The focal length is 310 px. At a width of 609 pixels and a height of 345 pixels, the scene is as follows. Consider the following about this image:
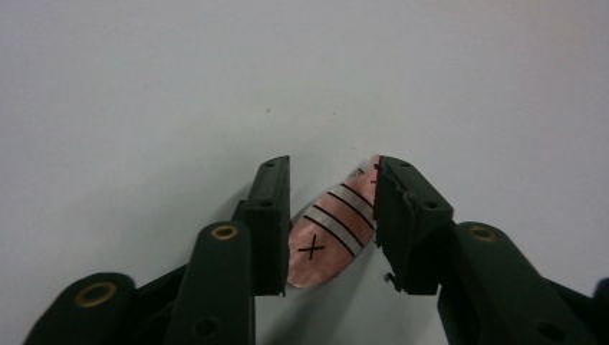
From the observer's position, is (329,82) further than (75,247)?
Yes

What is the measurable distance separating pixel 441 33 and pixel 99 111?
6.88 inches

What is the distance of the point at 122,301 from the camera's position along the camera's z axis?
0.178 ft

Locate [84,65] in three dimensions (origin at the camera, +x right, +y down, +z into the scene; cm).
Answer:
(-9.7, -4.7, 13.5)

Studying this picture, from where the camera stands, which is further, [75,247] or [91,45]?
[91,45]

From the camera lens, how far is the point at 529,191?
129mm

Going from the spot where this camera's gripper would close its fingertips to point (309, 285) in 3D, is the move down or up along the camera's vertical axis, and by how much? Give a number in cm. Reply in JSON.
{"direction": "down", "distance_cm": 2.9}

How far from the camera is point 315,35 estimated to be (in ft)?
0.53

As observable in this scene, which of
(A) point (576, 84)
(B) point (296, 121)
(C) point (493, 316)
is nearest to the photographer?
(C) point (493, 316)

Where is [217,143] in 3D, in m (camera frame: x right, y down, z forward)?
(-0.035, -0.012, 0.124)

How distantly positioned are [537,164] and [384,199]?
94 millimetres

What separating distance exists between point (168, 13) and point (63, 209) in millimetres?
107

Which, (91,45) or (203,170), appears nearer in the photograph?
(203,170)

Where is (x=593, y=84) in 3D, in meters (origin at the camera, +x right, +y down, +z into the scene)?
(0.155, -0.048, 0.166)

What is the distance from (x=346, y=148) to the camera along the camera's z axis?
0.13 metres

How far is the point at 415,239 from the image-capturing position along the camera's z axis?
0.234 ft

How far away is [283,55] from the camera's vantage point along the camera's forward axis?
0.496 ft

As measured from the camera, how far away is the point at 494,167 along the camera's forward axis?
0.436ft

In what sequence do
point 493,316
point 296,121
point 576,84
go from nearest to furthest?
point 493,316, point 296,121, point 576,84

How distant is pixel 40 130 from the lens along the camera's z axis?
11.8 centimetres

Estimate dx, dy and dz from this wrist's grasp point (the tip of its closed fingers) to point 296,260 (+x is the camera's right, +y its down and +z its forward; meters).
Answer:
(-0.012, 0.018, -0.023)

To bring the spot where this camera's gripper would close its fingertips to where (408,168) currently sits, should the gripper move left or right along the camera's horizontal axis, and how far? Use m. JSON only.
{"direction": "right", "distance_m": 0.020}

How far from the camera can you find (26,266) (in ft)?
0.32

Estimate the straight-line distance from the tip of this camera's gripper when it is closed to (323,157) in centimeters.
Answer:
1.9

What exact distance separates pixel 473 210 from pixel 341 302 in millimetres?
65

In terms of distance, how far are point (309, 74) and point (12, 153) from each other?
4.76 inches

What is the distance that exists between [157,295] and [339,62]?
12.9 centimetres
